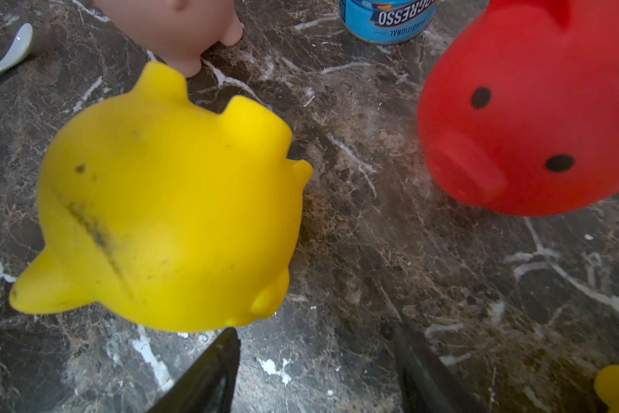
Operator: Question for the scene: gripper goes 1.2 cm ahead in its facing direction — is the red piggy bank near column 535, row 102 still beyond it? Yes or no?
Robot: yes
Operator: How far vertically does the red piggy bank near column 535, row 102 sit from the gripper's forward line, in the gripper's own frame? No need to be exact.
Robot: up by 8 cm
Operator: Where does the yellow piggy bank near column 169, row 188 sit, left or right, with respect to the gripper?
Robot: left
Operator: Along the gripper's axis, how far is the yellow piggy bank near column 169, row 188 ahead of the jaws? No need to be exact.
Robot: about 1 cm
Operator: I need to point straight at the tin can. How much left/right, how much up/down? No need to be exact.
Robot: right by 5 cm and up by 13 cm
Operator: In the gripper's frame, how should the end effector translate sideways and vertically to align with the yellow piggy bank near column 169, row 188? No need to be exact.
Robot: left by 5 cm and up by 6 cm
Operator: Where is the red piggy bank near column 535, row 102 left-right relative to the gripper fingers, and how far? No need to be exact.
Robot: right by 8 cm
